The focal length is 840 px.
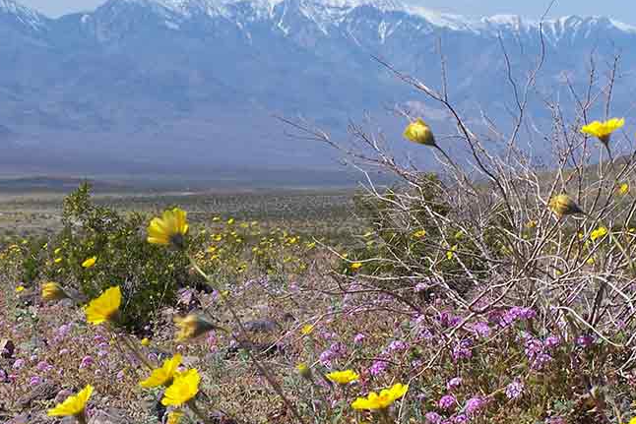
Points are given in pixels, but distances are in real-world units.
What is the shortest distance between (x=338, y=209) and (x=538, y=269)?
166 feet

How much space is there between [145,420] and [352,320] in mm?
1813

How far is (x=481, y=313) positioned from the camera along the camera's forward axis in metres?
3.27

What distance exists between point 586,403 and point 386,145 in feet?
5.48

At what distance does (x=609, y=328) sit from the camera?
360 centimetres

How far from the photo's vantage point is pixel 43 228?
141 ft

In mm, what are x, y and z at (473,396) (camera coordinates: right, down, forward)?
(635, 758, 3442)

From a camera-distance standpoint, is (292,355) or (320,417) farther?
(292,355)

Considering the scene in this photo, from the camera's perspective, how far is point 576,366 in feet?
9.41

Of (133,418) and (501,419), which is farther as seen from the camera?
(133,418)

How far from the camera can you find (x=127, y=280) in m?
7.62

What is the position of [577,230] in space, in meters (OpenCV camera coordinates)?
(1.08, 0.08, 3.54)

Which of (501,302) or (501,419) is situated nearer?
(501,419)

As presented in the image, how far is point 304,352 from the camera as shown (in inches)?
183

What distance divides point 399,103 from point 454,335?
1316 millimetres

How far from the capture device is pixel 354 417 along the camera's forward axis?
11.3 ft

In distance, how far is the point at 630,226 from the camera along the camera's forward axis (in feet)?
19.1

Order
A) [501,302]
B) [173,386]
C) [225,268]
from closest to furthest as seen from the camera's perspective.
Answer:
[173,386] < [501,302] < [225,268]

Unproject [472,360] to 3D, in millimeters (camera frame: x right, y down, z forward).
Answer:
(674, 651, 3685)

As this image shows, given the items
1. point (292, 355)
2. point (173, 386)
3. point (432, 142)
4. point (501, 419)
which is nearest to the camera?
point (173, 386)

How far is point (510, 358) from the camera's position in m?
3.56

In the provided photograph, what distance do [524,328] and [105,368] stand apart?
8.81 feet

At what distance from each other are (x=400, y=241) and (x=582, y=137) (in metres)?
2.32
